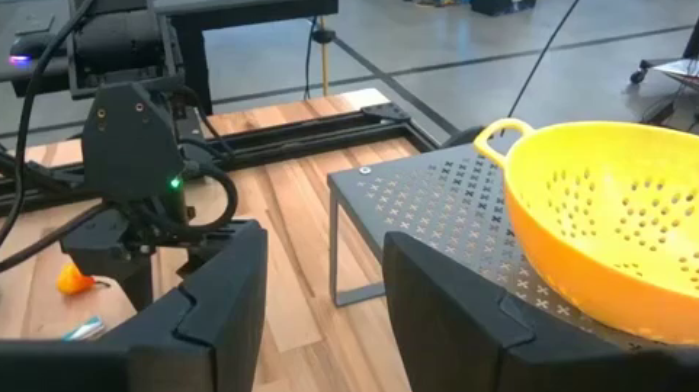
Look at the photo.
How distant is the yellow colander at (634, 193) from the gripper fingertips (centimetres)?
28.6 cm.
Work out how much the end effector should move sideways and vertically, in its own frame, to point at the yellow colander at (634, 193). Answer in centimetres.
Right: 21.1 cm / down: 6.6 cm.
